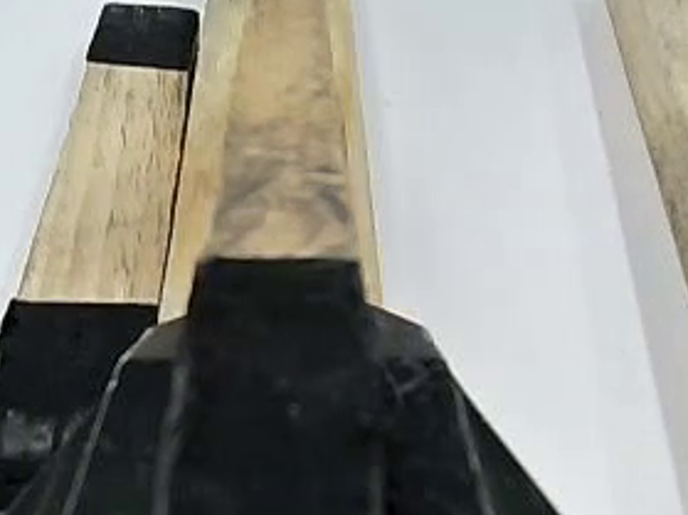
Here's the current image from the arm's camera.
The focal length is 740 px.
From the viewpoint of this photo, the short black-tipped crossbar at (97, 198) is 13.9 cm away.
The range from the camera to the surface at (528, 375) is 14.0 cm.
The straight-line distance between the surface at (474, 269) and the surface at (124, 102) is 8.3 cm.
Measured from the camera, the closer of the surface at (43, 299) and the surface at (358, 48) is the surface at (43, 299).
The camera's distance to the surface at (474, 269) is greater than its distance to the surface at (183, 230) by 2.4 cm.
The range from the camera to the surface at (124, 102) is 16.0 cm.
The scene depth at the surface at (607, 77) is 21.6 cm.
As the crow flies, the surface at (607, 77) to the short black-tipped crossbar at (97, 198) is 14.8 cm.
